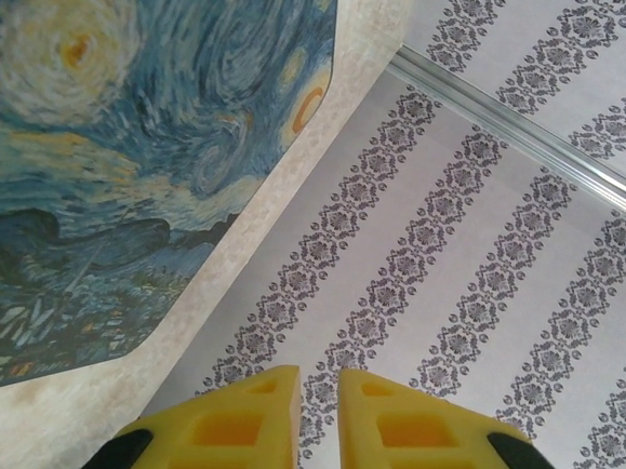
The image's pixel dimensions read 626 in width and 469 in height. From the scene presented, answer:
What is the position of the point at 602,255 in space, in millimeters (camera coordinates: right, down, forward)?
(477, 35, 690)

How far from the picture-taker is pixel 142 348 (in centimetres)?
41.5

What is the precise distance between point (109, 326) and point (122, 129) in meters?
0.069

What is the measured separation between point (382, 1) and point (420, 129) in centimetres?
31.8

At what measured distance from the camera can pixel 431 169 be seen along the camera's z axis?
2.361ft

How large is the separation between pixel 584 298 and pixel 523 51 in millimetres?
400

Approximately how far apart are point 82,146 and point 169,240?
2.17 inches

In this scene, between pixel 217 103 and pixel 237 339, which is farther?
pixel 237 339

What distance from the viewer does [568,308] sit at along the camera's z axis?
67.8 centimetres

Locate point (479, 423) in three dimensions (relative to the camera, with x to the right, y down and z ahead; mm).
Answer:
(27, 30, 67)

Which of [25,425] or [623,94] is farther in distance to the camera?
[623,94]

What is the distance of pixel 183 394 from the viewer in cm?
65.9

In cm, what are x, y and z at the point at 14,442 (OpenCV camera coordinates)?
(-20.3, 14.1, 28.8)

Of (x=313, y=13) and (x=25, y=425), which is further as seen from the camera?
(x=25, y=425)

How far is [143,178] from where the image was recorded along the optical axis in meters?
0.089

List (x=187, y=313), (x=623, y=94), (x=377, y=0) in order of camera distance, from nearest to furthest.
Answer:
(x=377, y=0) → (x=187, y=313) → (x=623, y=94)

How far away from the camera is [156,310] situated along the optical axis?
0.147 m

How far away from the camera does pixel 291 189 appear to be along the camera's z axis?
583 millimetres

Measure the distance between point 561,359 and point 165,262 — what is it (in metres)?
0.719

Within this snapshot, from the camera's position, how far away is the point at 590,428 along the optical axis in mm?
649

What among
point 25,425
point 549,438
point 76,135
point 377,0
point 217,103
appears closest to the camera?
point 76,135

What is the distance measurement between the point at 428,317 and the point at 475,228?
0.546ft

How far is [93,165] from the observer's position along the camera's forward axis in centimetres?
7.3
